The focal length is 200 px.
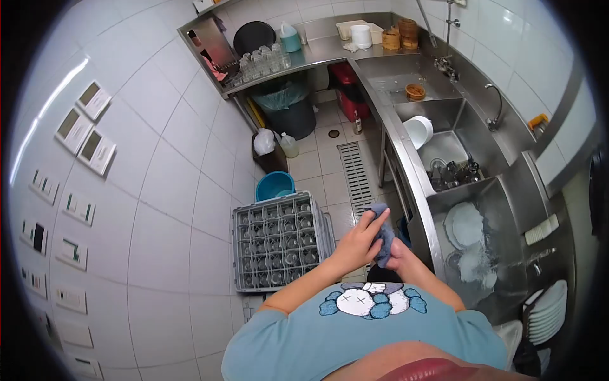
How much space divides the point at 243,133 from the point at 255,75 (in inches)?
19.24

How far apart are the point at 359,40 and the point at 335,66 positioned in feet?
1.151

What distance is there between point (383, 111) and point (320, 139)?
120.1 centimetres

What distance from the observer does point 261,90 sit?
67.05 inches

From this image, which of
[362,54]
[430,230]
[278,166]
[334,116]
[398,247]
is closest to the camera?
[398,247]

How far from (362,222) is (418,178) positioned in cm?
37.1

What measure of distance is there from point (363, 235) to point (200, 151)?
36.40 inches

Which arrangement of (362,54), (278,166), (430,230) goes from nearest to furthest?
(430,230) → (362,54) → (278,166)

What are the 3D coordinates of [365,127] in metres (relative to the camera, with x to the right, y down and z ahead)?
(0.580, -0.638, 1.851)

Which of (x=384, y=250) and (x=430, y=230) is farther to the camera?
(x=430, y=230)

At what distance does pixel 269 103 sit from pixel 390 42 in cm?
110.4

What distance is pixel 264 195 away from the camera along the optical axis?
5.033ft

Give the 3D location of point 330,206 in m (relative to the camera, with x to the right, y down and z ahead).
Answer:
(0.182, 0.127, 1.627)

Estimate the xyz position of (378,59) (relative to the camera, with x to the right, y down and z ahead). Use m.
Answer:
(0.570, -1.069, 1.249)

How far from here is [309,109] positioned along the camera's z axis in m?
1.857

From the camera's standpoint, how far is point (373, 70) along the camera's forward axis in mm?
1286

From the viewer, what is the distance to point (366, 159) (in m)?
1.740

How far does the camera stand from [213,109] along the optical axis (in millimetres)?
1094

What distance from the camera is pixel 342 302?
28.5 centimetres

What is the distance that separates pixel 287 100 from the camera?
1.495 m

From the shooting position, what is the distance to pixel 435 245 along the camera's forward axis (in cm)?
50.1

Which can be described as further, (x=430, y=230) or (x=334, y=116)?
(x=334, y=116)
